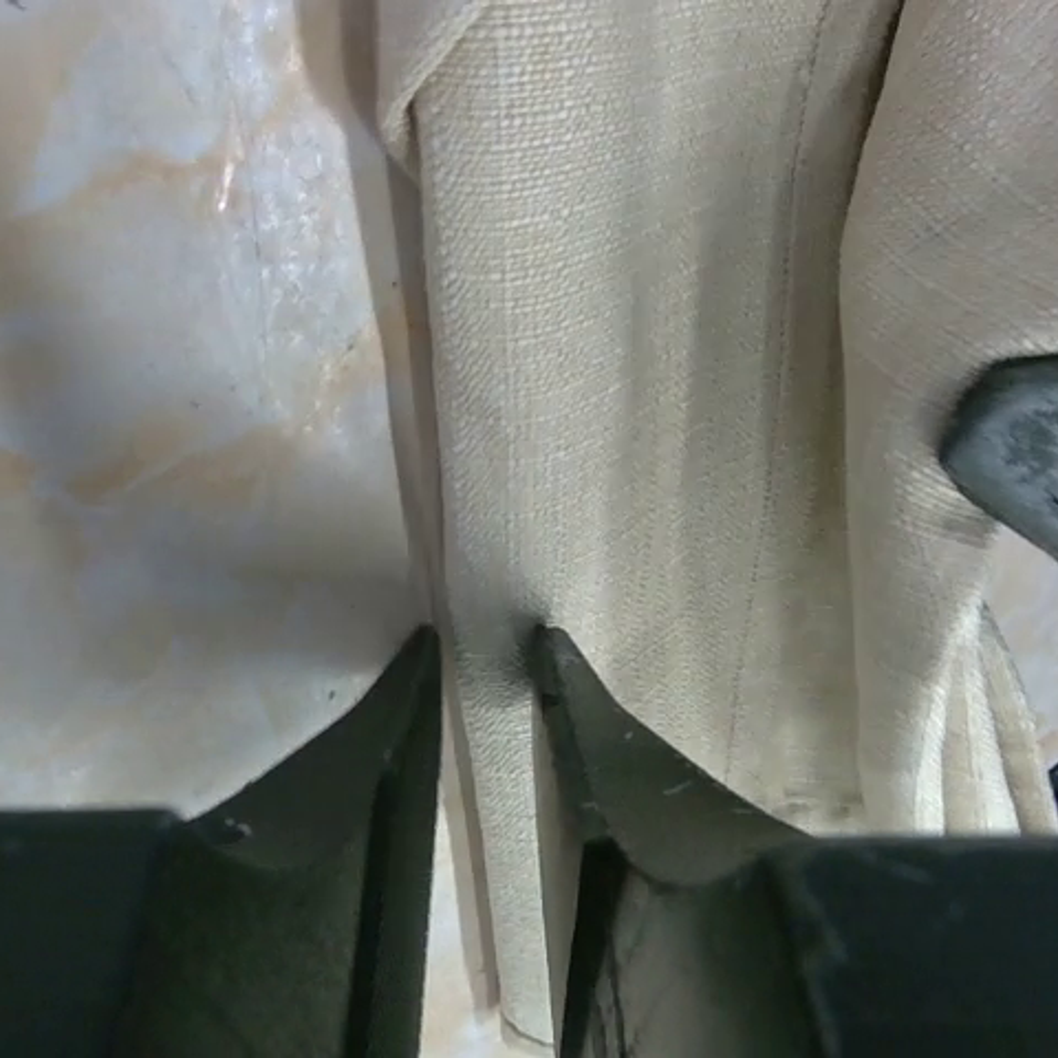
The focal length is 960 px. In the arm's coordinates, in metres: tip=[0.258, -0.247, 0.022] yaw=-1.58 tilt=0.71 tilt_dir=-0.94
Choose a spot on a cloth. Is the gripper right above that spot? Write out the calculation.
Cloth: at (785, 203)
Where the gripper would land: (482, 648)
Gap right in the picture ~ 0.052 m
Gap up in the picture ~ 0.064 m
Picture right, in the arm's axes = (cos(yaw), sin(yaw)) = (cos(-1.58), sin(-1.58)) = (-0.009, -1.000)
Picture up, in the arm's axes = (-sin(yaw), cos(yaw)) = (1.000, -0.009)
Move = gap right * picture right + gap up * picture up = 0.052 * (-0.009, -1.000) + 0.064 * (1.000, -0.009) = (0.064, -0.053) m
New position = tip + move = (0.258, -0.247) + (0.064, -0.053) = (0.322, -0.300) m
Length of the move = sqrt(0.064**2 + (-0.053)**2) = 0.083 m
Lined up (within 0.02 m)? 0.083 >= 0.02, so no
